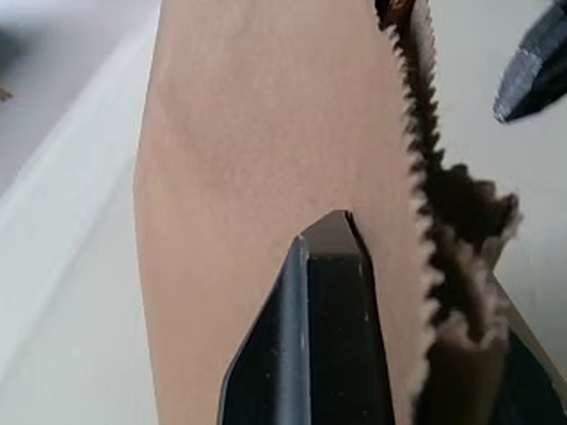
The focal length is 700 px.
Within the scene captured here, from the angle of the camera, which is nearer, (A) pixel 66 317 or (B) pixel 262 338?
(B) pixel 262 338

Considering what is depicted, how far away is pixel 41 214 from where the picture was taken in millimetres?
345

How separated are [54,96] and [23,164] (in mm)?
76

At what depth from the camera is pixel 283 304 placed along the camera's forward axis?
71 millimetres

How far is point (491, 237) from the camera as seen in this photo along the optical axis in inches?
2.88

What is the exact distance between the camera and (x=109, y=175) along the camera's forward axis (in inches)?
14.67

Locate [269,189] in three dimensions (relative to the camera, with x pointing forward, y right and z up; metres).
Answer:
(0.119, -0.002, 0.004)

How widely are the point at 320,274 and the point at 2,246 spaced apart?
0.288m

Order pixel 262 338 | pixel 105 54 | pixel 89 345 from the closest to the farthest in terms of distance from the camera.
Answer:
pixel 262 338 → pixel 89 345 → pixel 105 54

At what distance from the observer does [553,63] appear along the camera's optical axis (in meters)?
0.260

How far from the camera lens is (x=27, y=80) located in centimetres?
45.9

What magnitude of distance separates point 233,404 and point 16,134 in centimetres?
37.9

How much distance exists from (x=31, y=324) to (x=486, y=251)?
25.1 centimetres

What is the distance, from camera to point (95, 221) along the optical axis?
340mm

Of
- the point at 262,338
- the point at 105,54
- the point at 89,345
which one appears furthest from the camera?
the point at 105,54

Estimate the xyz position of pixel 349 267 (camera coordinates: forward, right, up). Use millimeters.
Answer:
(74, 7, -6)

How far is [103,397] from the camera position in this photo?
0.841 feet

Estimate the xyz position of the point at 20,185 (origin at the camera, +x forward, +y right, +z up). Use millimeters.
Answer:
(365, -136, 14)

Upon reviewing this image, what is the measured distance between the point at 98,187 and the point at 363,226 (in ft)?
0.991

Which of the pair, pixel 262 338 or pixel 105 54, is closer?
pixel 262 338

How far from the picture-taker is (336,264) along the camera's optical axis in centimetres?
7.4

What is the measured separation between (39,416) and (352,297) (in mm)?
212
